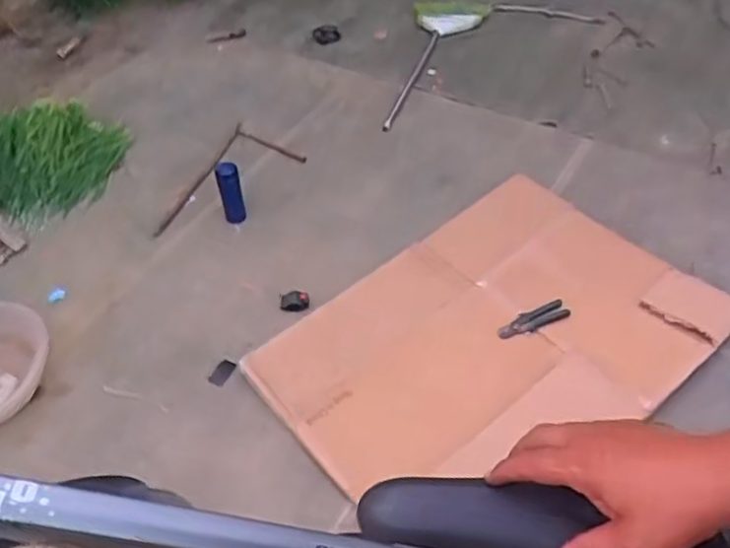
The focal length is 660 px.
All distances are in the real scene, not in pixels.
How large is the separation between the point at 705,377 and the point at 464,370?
49.7 cm

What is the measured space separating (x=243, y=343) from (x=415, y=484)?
112.1 cm

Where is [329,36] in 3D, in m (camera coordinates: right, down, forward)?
(-0.128, -0.855, 2.378)

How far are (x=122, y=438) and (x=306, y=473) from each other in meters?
0.406

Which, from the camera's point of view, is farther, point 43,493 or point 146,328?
point 146,328

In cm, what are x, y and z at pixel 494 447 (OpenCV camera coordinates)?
(26.9, 36.2, 137.2)

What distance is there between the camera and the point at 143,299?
65.58 inches

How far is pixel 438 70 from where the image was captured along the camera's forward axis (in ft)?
7.147

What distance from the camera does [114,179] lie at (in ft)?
6.322

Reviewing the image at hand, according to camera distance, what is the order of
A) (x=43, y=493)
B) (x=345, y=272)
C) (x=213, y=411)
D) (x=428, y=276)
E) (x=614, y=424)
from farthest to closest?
1. (x=345, y=272)
2. (x=428, y=276)
3. (x=213, y=411)
4. (x=43, y=493)
5. (x=614, y=424)

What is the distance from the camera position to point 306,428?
54.83 inches

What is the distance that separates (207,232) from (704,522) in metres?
1.582

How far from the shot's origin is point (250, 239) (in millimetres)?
1766

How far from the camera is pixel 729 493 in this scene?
39.2 cm

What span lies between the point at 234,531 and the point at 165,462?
771 mm

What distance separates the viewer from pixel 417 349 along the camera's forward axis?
147.1 cm

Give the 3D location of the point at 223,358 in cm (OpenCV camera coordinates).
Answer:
(-33.0, 19.6, 153.2)

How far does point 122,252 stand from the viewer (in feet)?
5.809

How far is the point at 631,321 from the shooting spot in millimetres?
1475

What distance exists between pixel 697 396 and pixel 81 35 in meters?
2.431

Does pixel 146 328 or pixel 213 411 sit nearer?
pixel 213 411

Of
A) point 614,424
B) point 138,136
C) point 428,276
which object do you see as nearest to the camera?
point 614,424

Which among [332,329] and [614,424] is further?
[332,329]
